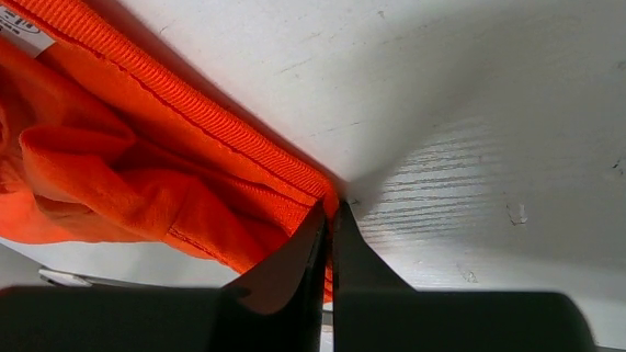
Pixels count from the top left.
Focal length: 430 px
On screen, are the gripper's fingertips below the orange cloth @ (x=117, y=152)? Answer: yes
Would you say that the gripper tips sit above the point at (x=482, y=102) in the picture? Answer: no
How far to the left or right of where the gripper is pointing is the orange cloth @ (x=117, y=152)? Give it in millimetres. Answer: left 70mm
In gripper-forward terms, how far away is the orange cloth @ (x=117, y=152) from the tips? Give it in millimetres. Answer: 8mm
